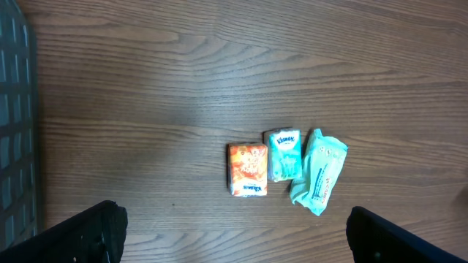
**Question:** If the teal wipes pack @ column 325, row 150 were shoved sideways into the orange tissue pack @ column 247, row 155, which side of the teal wipes pack @ column 325, row 150 would take the hit, right or left, as the camera sees it?
**Answer:** Left

**Question:** If you trim the photo inward from its right edge, which gets cut off first, the orange tissue pack @ column 247, row 155 or the teal wipes pack @ column 325, row 150?
**Answer:** The teal wipes pack

